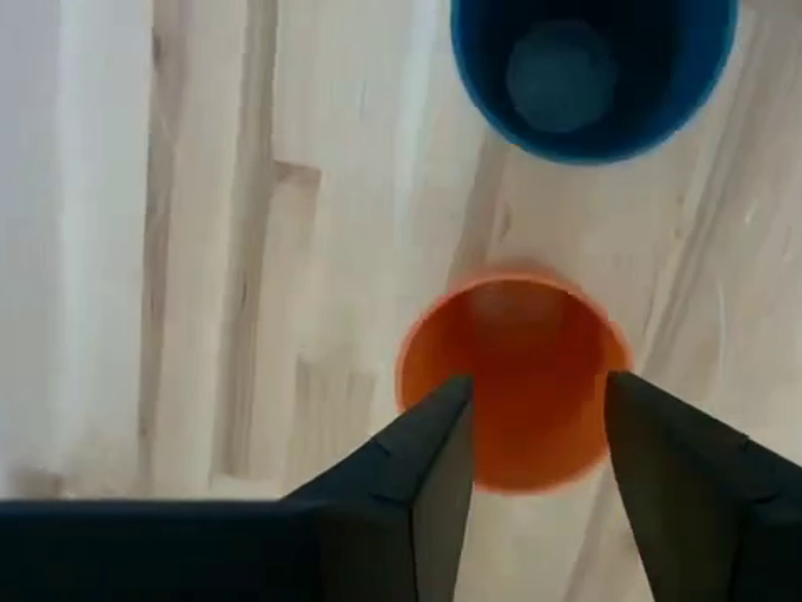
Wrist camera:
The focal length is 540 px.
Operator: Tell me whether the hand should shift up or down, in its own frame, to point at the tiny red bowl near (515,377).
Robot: The gripper should go down.
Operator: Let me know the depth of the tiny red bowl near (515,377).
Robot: Looks like 271 millimetres.
